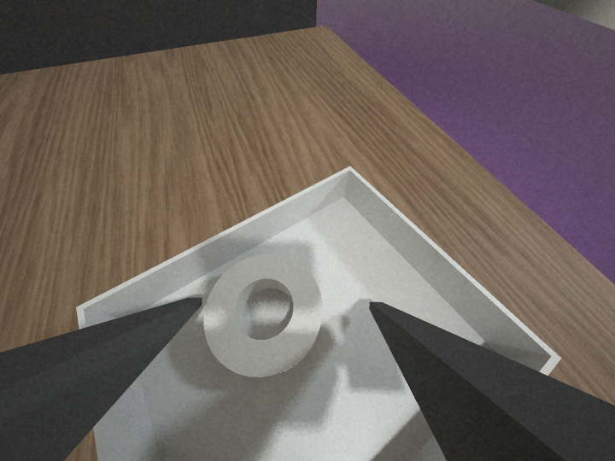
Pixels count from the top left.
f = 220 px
Q1. Does the tray at [345, 358] lie beyond 0.2 m of the camera? True or false?
A1. False.

Q2. How far from the camera would you say pixel [321, 191] is? [meters] Number only.
A2. 0.159

Q3. How much distance separates the camera from pixel [267, 228]? [meters] Number only.
A3. 0.153

Q4. Checking: how far is pixel [152, 197] from my camera right now? [meters] Number only.
A4. 0.189

Q5. Which of pixel [260, 180] and pixel [96, 119] is the camera farther from?
A5. pixel [96, 119]

Q6. how far away is pixel [355, 224] from the camera in this shot
[meters] Number only.
A6. 0.171

